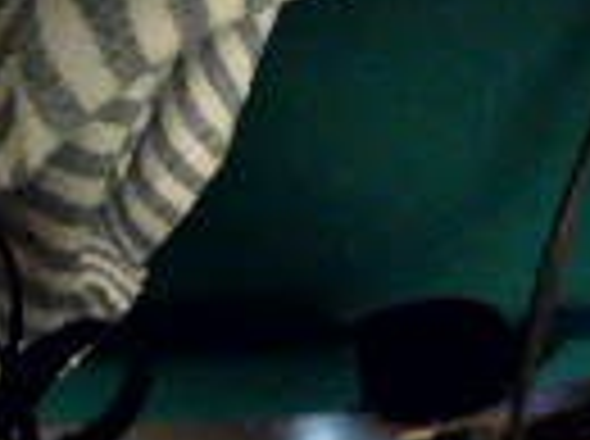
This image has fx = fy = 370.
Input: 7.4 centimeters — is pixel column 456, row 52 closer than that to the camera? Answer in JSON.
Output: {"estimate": false}
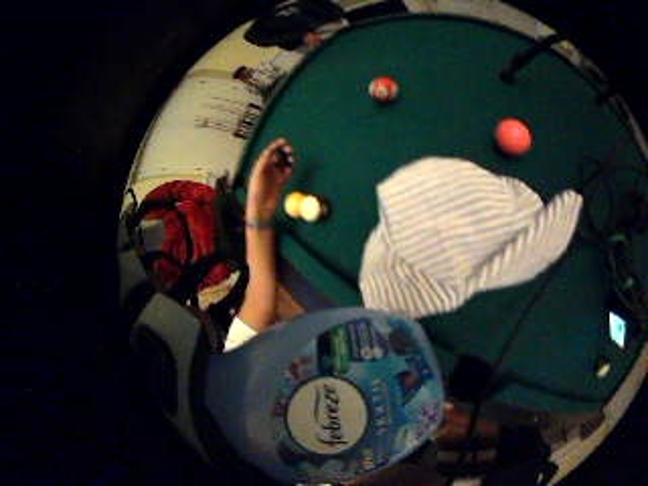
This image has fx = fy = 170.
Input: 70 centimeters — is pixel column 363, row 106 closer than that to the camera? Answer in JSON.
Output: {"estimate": true}
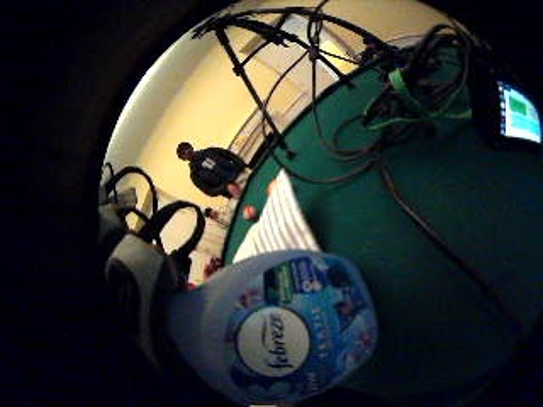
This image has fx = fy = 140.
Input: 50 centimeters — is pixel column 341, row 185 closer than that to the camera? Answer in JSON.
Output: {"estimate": true}
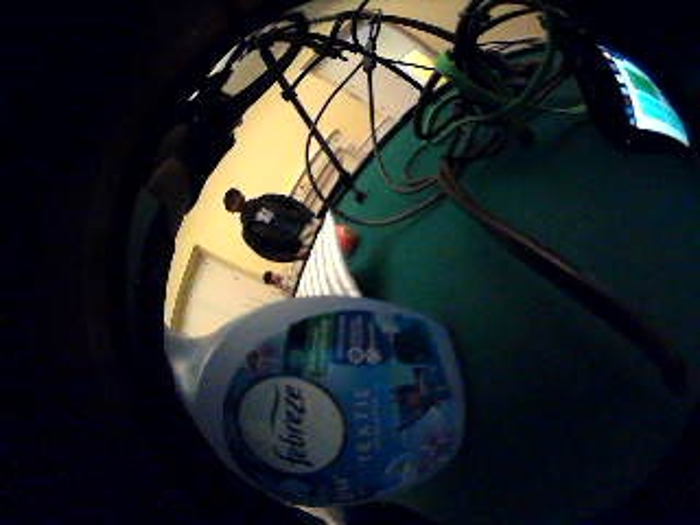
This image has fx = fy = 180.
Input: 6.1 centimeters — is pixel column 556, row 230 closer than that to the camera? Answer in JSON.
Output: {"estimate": false}
